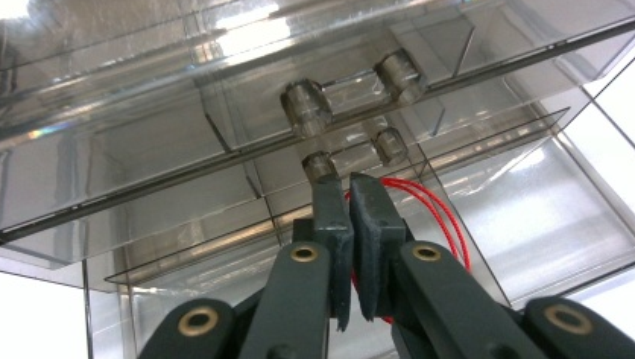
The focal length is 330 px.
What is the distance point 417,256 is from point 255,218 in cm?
10.4

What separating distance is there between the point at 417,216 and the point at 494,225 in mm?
35

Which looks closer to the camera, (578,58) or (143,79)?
(143,79)

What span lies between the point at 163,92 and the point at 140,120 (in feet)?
0.034

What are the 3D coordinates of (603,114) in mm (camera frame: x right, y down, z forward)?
(148, -33, 169)

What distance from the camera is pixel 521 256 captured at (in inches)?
5.68

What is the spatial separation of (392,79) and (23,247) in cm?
11.6

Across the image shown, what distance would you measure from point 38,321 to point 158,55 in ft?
0.493

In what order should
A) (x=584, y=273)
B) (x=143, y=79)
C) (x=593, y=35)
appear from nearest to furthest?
(x=143, y=79)
(x=593, y=35)
(x=584, y=273)

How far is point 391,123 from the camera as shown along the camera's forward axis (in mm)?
109

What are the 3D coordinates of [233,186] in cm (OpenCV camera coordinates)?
(-2.8, 0.2, 10.9)

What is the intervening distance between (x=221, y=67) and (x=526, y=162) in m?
0.158

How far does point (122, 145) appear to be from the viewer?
78 mm

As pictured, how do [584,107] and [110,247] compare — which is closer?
[110,247]

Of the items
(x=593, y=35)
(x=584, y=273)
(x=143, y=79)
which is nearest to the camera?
(x=143, y=79)

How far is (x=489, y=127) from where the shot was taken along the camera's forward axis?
171mm

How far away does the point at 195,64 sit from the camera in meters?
0.065

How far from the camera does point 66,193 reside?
86 mm

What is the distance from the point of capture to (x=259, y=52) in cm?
6.7

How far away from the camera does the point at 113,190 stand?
3.59 inches

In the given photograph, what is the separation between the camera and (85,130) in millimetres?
70

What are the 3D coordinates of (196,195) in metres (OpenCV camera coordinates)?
(-0.039, 0.005, 0.107)

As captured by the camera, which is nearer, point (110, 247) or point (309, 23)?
point (309, 23)
